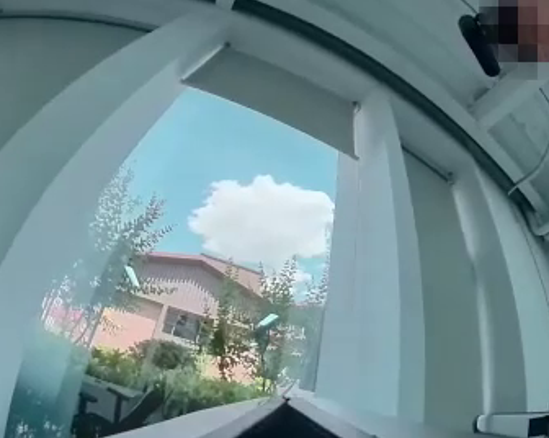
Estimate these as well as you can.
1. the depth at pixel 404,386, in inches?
Roughly 15.7 inches.
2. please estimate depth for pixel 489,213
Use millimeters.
Roughly 1159 millimeters from the viewpoint.
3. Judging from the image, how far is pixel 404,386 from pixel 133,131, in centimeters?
They're about 95.2 centimeters apart.
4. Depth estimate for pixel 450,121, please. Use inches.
That's 56.6 inches.
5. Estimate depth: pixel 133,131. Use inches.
26.5 inches.
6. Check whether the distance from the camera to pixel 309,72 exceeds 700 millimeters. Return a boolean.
true
